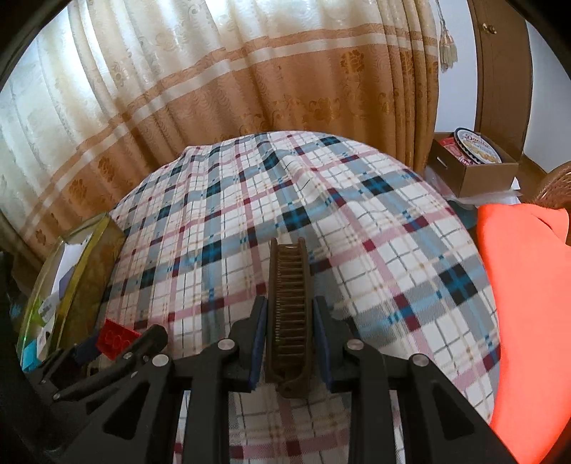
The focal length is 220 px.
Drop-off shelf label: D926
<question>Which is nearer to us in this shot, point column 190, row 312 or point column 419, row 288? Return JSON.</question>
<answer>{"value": "point column 419, row 288"}</answer>
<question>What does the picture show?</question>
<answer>A black gripper reaches toward a dark, slender ribbed object over a cloth-covered table, with tan curtains behind and a red seat at the right.</answer>
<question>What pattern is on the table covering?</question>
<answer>Plaid stripes with small dashes</answer>
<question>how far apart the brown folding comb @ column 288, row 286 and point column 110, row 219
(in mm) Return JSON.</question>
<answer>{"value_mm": 277}</answer>
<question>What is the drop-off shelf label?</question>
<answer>D926</answer>
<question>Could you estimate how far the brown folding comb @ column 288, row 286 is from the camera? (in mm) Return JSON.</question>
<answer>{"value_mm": 123}</answer>
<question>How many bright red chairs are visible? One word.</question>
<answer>One</answer>
